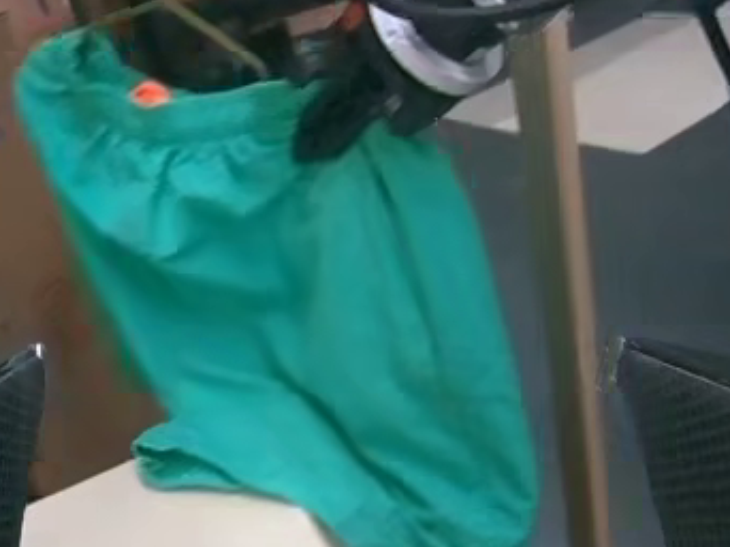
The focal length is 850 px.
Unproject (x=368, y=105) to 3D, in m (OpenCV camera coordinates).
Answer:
(0.001, -0.075, 0.384)

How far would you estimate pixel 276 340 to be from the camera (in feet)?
1.54

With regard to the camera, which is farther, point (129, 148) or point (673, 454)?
point (129, 148)

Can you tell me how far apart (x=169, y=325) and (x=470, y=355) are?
0.17m

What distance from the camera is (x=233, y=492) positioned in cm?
44.3

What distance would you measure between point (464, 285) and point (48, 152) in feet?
0.77

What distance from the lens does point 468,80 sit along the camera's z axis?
0.36m

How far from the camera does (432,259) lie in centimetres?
44.1

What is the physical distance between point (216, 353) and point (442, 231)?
14.5 centimetres

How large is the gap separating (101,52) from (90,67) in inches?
0.51

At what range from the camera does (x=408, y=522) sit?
459mm

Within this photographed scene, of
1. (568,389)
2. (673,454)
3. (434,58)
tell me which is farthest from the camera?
(568,389)

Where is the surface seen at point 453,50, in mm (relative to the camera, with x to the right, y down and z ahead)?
(34, -89, 345)

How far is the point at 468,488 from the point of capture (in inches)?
18.68

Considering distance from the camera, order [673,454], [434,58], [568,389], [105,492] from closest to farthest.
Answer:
[673,454], [434,58], [105,492], [568,389]

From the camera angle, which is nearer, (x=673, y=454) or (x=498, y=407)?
(x=673, y=454)

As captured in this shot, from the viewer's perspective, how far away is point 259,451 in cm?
44.9

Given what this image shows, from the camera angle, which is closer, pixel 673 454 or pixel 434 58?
pixel 673 454

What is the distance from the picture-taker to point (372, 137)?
1.371ft

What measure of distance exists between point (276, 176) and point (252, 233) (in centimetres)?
3.6

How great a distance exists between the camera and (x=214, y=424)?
463mm

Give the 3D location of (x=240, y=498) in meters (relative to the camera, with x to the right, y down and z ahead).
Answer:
(-0.065, 0.117, 0.433)

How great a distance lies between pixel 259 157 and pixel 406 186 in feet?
0.25
